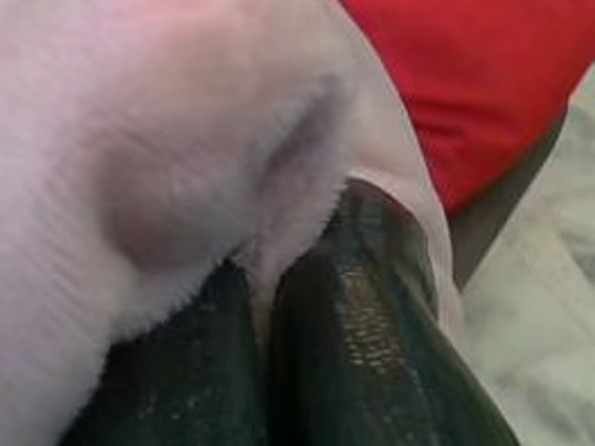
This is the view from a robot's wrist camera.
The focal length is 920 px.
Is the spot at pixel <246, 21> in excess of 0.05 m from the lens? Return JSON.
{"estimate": true}
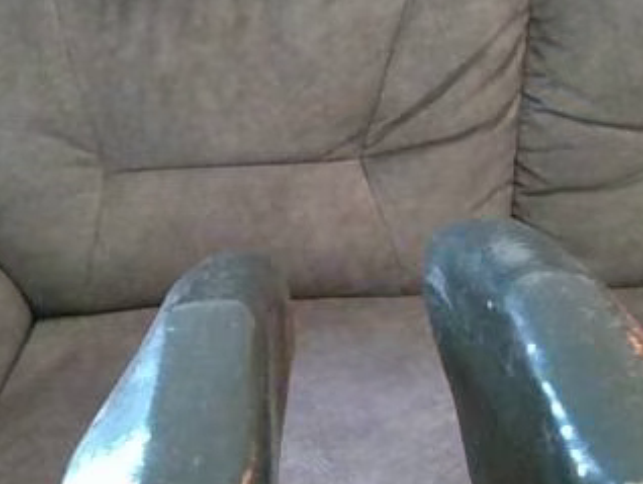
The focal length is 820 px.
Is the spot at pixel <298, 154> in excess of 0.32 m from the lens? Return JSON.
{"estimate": true}
